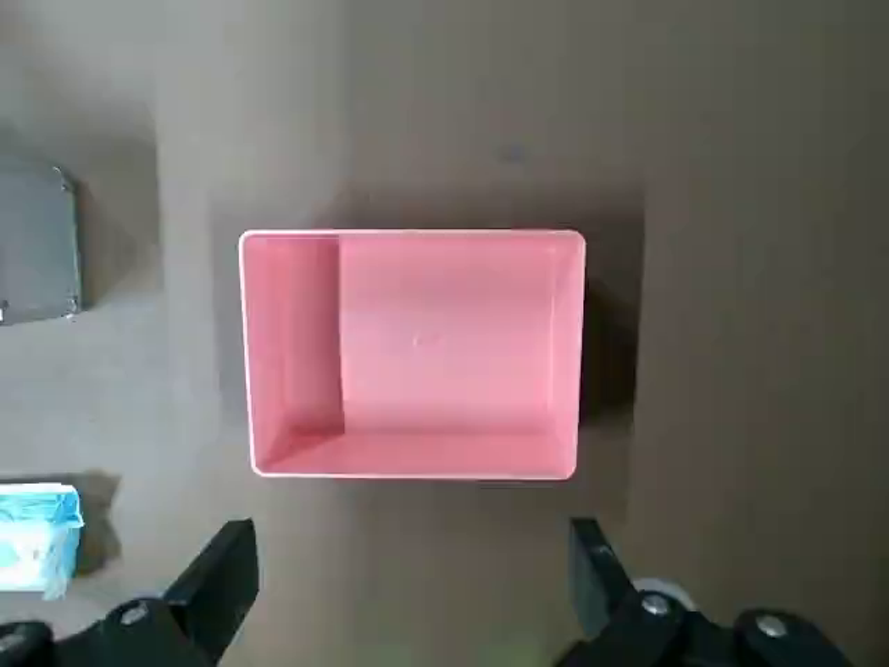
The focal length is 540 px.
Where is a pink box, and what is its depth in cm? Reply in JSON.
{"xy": [409, 353], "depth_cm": 60.7}
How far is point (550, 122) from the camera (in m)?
0.572
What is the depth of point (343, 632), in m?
0.671
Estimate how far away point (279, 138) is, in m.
0.580
